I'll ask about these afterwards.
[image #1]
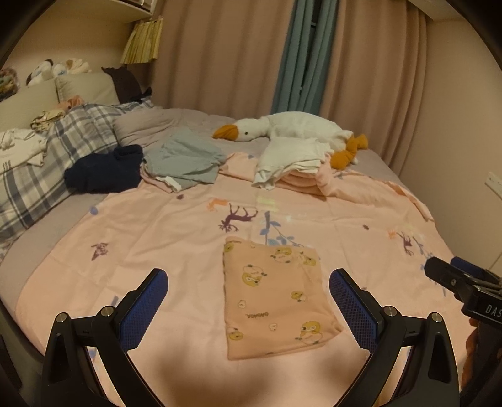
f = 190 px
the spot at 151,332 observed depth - 23.4 cm.
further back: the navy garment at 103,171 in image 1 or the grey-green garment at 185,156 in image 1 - The grey-green garment.
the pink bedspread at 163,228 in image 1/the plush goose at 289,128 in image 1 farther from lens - The plush goose.
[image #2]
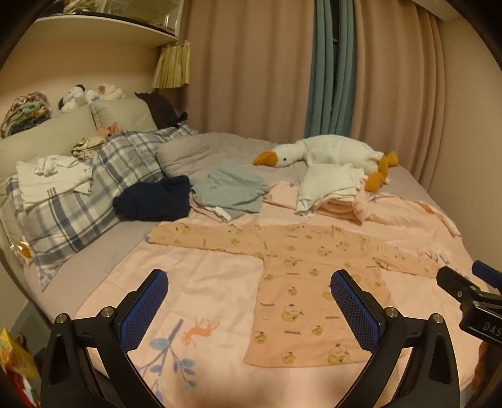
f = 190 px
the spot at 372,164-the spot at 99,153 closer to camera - The spot at 99,153.
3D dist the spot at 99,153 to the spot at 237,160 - 73.0 cm.
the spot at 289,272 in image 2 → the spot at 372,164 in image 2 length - 80.5 cm.
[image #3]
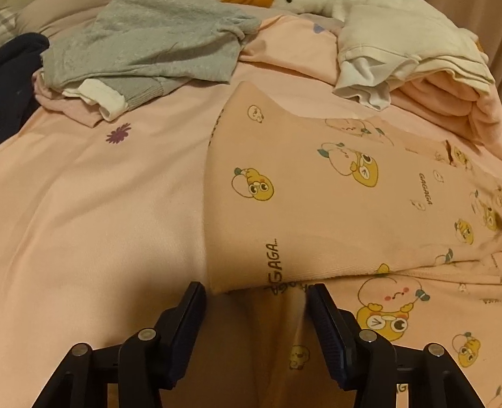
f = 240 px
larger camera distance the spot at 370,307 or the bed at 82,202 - The bed at 82,202.
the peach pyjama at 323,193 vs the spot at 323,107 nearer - The peach pyjama at 323,193.
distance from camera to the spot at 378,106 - 26.7 cm.
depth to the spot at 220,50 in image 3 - 25.8 cm.
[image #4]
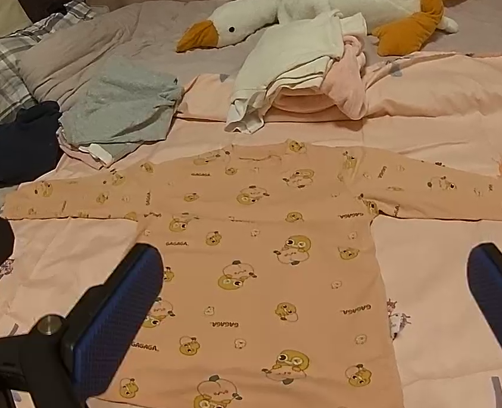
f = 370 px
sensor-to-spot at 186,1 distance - 140.8 cm.
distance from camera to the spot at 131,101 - 77.4 cm.
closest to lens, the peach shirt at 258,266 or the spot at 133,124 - The peach shirt at 258,266.
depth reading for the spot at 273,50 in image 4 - 68.9 cm.
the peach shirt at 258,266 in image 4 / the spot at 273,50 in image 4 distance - 44.4 cm.
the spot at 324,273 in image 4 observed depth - 44.2 cm.
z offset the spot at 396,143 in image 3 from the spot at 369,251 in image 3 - 8.3 cm.
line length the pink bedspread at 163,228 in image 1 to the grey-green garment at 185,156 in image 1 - 32.6 cm.
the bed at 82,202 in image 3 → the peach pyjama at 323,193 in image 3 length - 15.3 cm.
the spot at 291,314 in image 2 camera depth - 37.0 cm.
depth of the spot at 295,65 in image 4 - 62.9 cm.
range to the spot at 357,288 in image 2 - 8.5 cm.
